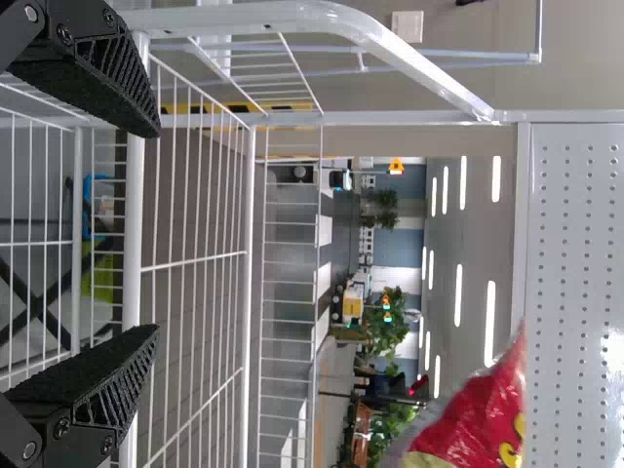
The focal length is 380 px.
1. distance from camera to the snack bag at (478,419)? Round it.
about 25 centimeters
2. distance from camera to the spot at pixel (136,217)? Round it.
about 28 centimeters
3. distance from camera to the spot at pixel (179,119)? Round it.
about 54 centimeters
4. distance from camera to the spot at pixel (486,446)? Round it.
about 25 centimeters
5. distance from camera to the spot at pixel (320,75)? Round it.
about 154 centimeters
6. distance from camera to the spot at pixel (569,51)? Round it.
about 136 centimeters
